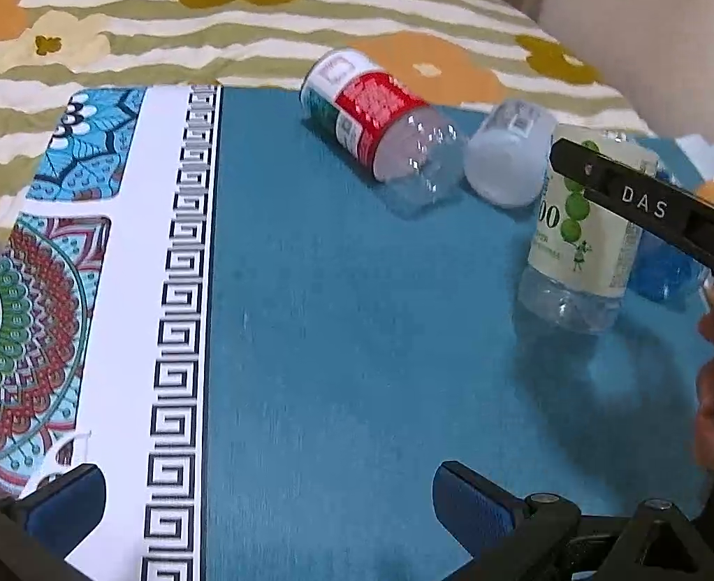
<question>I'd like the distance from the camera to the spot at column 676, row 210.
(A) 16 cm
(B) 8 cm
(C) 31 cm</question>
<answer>A</answer>
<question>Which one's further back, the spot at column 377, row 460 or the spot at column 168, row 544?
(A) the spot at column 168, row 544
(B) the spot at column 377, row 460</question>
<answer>B</answer>
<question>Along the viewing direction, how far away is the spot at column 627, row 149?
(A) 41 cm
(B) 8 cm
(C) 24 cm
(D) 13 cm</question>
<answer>C</answer>
